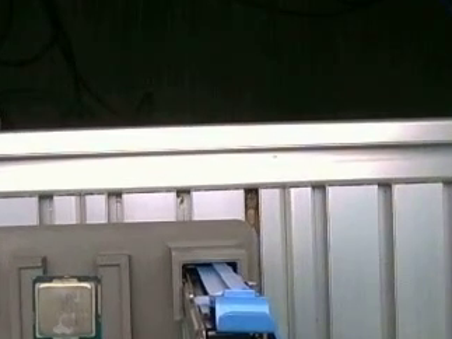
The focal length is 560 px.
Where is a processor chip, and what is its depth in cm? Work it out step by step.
Location: (66, 300)
Opposite edges: (35, 310), (98, 310)
Apparent span = 98 - 35 = 63 px
Physical span ≈ 3.4 cm
Distance from the camera = focal length * physical span / apparent span = 560 * 3.4 / 63 = 30.2 cm
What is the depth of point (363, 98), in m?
1.161
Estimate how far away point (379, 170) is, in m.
0.328
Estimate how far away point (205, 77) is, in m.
1.148
